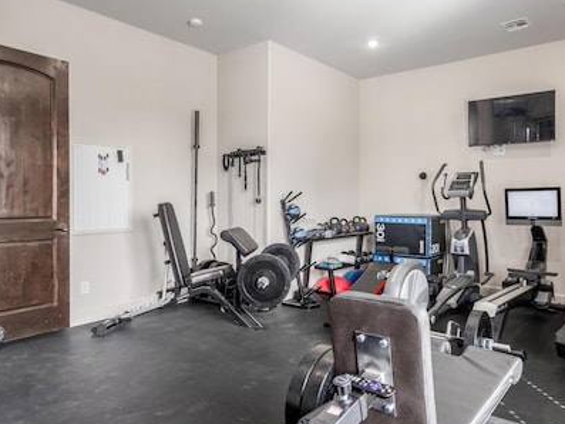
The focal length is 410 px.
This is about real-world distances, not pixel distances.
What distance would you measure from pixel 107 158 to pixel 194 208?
3.75 feet

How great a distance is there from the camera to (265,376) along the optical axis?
9.70 feet

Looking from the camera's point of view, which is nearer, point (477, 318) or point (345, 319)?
point (345, 319)

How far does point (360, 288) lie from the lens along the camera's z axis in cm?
391

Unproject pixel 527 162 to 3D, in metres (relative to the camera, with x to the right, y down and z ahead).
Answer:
(2.97, -0.60, 4.65)

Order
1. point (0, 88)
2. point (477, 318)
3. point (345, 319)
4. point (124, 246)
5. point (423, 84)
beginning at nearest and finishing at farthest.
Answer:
point (345, 319)
point (477, 318)
point (0, 88)
point (124, 246)
point (423, 84)

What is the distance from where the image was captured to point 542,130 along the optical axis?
439 cm

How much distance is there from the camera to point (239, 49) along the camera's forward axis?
5.14m

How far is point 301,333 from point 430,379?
2810 mm

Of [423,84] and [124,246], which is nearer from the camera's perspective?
[124,246]

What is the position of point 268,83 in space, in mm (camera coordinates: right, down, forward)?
(-147, -1514, 4843)

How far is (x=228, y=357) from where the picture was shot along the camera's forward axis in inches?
131

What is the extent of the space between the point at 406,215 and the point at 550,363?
2.55 meters

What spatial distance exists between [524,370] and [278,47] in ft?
13.7

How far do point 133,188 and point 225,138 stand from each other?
50.1 inches

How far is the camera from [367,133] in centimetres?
617

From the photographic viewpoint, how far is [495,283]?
4900 millimetres

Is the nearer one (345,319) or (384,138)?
(345,319)

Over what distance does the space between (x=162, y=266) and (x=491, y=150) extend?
423 cm

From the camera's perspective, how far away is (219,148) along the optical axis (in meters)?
5.42

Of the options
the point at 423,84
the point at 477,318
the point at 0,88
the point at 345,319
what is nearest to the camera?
the point at 345,319

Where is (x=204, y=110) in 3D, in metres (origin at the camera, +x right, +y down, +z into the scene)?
(-0.96, -1.29, 5.34)

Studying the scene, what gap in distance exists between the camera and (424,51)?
490 cm
